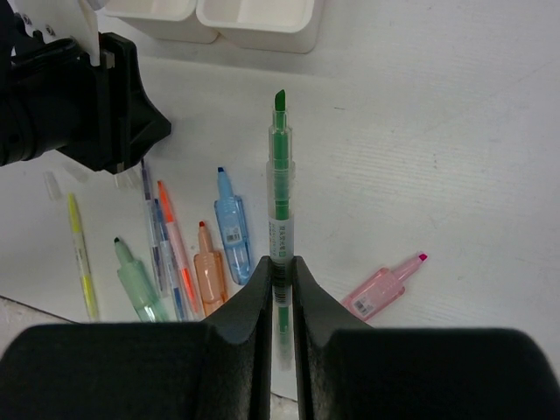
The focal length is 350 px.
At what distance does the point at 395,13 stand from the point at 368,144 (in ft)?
0.392

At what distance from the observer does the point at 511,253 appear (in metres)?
0.280

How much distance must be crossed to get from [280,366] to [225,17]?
0.323m

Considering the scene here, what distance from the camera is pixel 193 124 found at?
0.346 metres

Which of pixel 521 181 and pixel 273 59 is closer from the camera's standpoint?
pixel 521 181

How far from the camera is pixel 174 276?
13.62 inches

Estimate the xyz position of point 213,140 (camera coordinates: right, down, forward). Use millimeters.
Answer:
(-73, -74, 341)

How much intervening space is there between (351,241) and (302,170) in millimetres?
79

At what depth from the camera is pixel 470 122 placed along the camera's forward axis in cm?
28.8

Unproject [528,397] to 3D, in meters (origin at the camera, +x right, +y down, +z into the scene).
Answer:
(0.022, 0.016, 0.030)

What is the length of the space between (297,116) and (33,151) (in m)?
0.208

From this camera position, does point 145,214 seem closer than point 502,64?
No

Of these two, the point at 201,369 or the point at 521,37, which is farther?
the point at 521,37

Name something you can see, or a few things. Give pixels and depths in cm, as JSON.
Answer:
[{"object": "tray", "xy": [254, 26], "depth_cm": 27.0}, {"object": "green pen", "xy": [280, 187], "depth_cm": 12.6}]

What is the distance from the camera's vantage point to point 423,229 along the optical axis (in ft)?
0.969

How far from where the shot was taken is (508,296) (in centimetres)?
27.9

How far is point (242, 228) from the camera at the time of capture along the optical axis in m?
0.322

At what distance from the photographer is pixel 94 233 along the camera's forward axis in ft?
1.217
